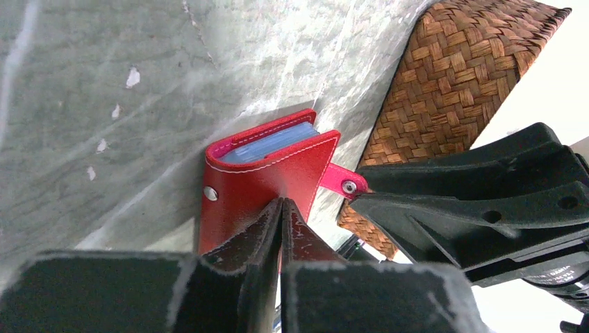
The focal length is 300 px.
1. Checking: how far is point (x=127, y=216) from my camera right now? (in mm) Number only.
103
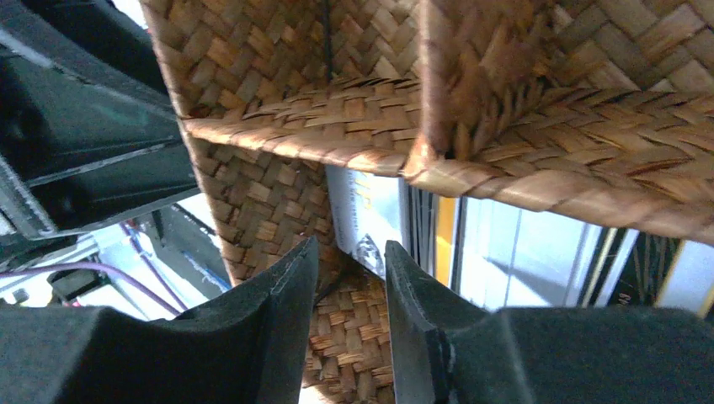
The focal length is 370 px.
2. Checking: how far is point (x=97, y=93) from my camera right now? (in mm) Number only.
126
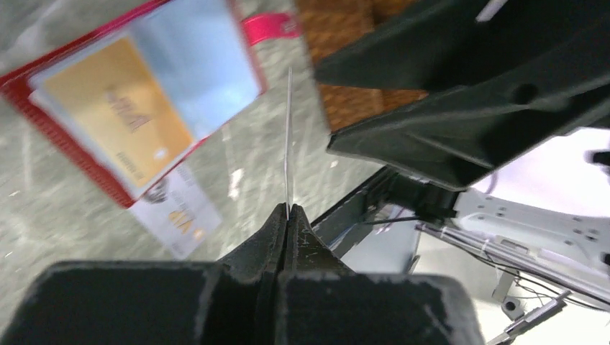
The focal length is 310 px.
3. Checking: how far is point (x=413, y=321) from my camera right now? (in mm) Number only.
31
